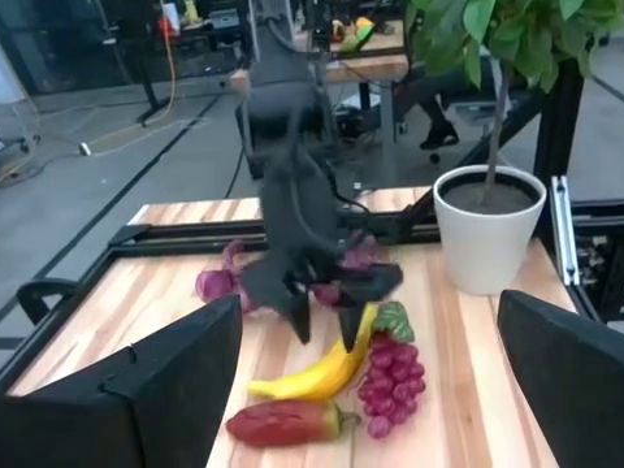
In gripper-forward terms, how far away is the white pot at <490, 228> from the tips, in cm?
About 36.9 centimeters, forward only.

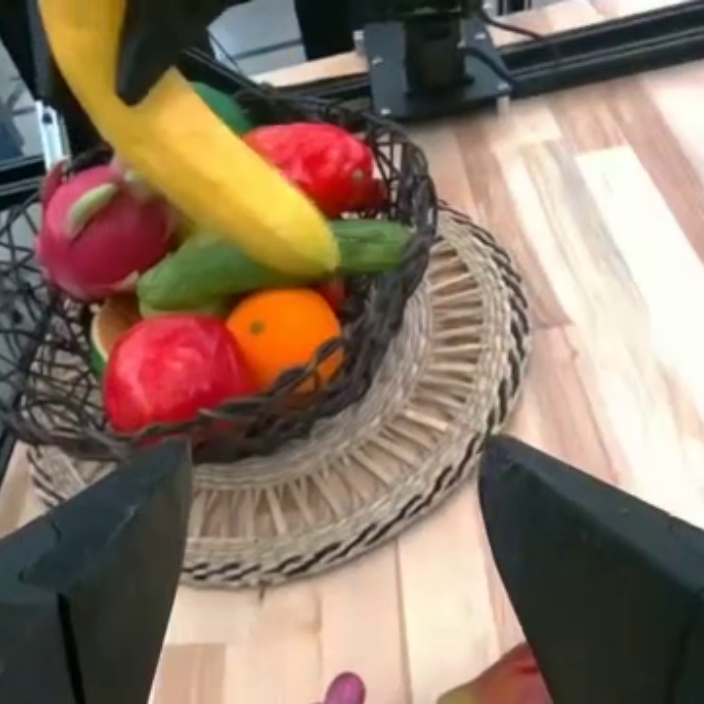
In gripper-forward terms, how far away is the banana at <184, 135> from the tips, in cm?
About 19.9 centimeters, forward only.

